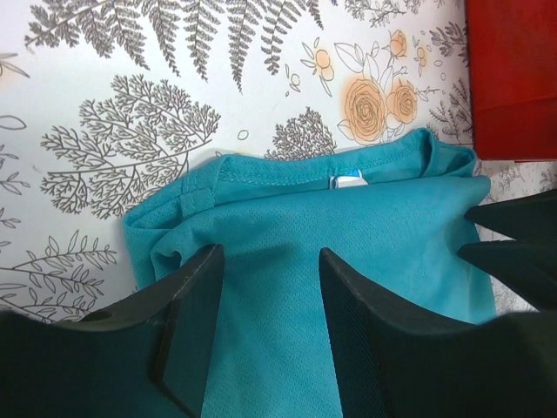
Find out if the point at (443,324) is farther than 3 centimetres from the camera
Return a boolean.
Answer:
True
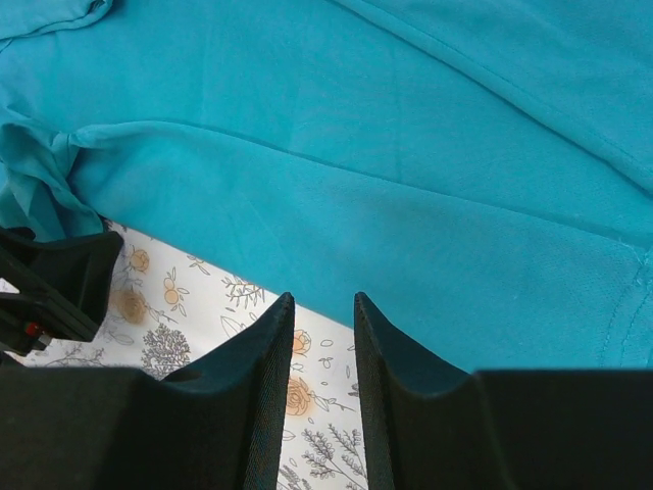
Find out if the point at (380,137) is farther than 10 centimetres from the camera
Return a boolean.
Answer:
True
